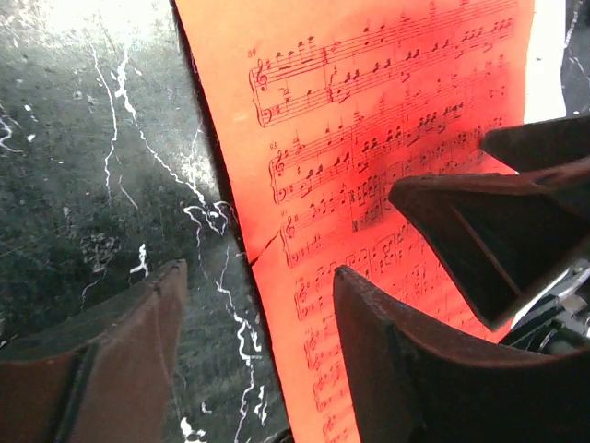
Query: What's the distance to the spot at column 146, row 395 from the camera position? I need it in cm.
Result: about 9.7 cm
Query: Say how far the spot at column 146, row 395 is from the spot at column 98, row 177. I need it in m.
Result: about 0.079 m
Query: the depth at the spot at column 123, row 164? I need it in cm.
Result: about 14.0 cm
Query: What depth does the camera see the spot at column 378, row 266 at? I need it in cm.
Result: about 23.3 cm
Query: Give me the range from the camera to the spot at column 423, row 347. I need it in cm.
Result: about 7.4 cm
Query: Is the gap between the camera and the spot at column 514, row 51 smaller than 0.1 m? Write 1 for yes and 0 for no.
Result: 0
